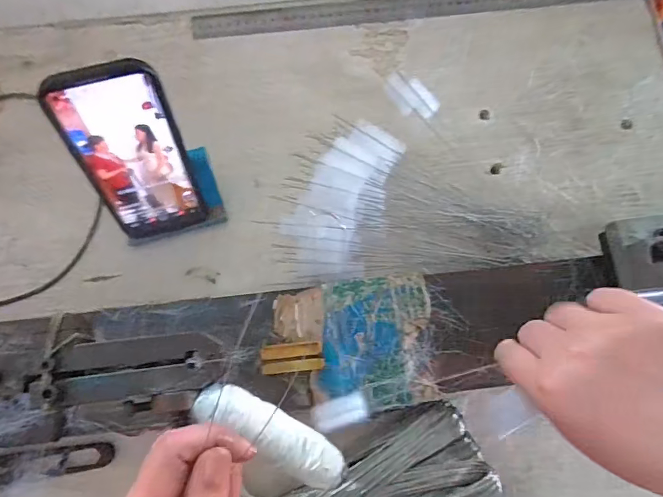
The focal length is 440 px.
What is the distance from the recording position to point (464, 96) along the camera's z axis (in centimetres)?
49.2

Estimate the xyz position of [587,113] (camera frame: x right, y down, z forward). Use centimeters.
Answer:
(26.3, -13.7, 49.5)

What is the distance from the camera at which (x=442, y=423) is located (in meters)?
0.36

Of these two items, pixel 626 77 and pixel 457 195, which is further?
pixel 626 77

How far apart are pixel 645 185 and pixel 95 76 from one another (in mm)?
510

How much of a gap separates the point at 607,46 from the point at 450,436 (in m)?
0.45

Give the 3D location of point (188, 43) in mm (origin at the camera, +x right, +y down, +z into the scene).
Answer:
(-159, -225, 491)

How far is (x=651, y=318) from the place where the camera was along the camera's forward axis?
0.760ft

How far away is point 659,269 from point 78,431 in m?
0.47

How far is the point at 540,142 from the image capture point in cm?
48.8

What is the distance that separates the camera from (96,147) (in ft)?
1.06

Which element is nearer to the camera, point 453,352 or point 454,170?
point 453,352

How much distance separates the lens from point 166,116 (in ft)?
1.07

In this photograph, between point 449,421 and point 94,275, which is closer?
point 449,421

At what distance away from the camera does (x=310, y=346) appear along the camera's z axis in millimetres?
357

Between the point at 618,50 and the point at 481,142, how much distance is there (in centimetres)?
18.5

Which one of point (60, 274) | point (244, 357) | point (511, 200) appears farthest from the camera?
point (511, 200)

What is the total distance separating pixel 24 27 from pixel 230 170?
27.4cm

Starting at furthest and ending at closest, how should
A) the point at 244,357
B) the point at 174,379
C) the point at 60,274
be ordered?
the point at 60,274 → the point at 244,357 → the point at 174,379

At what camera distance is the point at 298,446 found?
0.25m

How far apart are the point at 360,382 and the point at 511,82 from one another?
0.36 meters

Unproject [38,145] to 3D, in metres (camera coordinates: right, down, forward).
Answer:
(-0.301, -0.106, 0.436)

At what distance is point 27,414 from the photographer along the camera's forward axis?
0.32 meters
